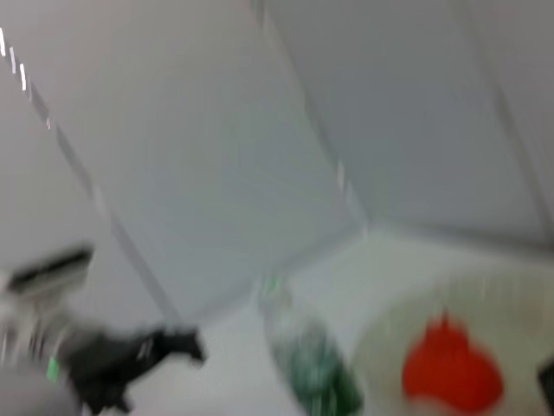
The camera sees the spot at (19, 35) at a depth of 76.7 cm.
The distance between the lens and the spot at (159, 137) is 85.3 cm.
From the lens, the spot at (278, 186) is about 94.1 cm away.
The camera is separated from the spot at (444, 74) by 65.1 cm.
